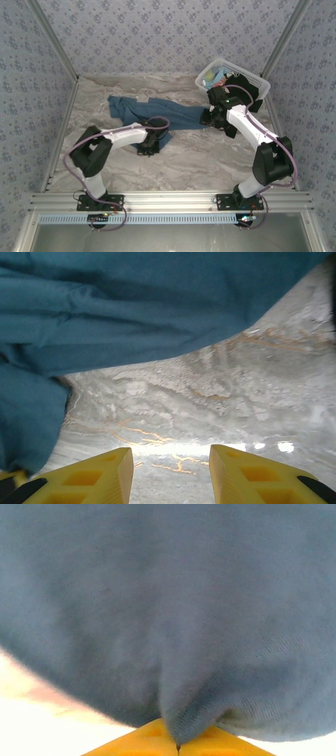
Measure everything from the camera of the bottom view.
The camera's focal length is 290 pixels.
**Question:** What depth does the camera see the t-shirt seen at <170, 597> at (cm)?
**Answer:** 9 cm

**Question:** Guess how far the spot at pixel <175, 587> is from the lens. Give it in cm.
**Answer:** 8 cm

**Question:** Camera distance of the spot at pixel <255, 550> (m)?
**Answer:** 0.08 m

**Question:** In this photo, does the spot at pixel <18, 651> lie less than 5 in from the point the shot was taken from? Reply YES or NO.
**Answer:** YES

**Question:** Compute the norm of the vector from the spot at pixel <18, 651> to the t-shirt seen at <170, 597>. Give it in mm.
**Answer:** 50 mm

